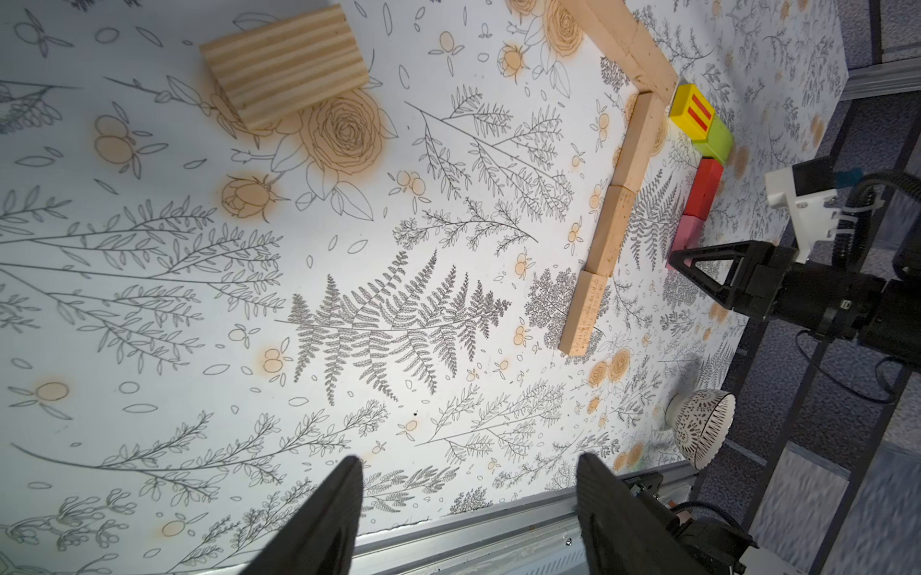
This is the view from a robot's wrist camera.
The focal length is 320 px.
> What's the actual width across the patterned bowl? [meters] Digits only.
0.099
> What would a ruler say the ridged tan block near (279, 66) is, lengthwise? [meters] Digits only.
0.060
